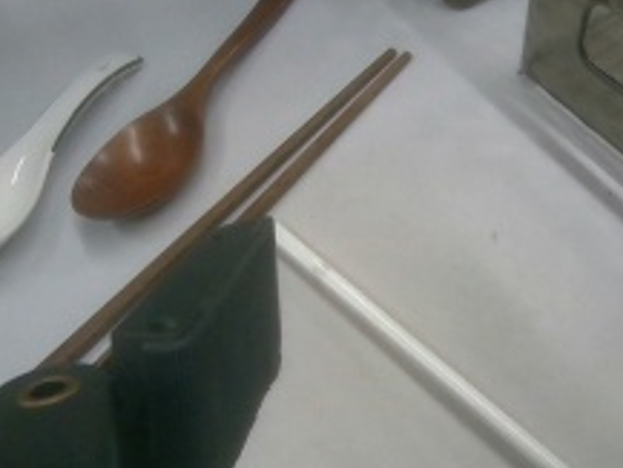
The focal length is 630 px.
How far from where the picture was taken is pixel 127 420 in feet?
0.23

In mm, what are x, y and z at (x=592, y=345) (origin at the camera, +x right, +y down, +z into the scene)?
(96, 39, 202)

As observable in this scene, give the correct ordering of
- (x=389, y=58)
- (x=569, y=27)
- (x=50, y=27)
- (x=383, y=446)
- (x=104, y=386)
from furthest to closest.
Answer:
1. (x=50, y=27)
2. (x=389, y=58)
3. (x=569, y=27)
4. (x=383, y=446)
5. (x=104, y=386)

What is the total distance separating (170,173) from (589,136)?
6.82 inches

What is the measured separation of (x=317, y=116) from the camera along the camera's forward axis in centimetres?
27.7

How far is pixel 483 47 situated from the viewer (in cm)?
28.6

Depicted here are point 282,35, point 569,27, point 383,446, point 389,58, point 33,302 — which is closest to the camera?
point 383,446

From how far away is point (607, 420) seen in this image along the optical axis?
0.620 ft

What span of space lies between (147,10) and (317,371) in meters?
0.22

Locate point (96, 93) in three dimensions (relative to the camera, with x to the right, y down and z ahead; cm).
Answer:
(-9.5, -6.4, 29.7)

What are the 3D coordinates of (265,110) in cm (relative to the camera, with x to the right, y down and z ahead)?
(-1.9, -5.6, 28.6)

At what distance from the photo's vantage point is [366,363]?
215 mm

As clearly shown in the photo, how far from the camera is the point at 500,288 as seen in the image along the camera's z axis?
0.22m

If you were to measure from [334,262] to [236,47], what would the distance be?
0.13 meters

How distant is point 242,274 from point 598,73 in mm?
196

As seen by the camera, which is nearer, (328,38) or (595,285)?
(595,285)

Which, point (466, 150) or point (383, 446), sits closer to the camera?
point (383, 446)

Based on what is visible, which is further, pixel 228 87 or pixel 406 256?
pixel 228 87

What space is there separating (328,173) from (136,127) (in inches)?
3.22

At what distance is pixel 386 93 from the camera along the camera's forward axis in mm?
280

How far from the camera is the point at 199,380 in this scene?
7.1 cm

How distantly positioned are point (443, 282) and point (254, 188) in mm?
88

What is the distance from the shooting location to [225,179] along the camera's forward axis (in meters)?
0.27
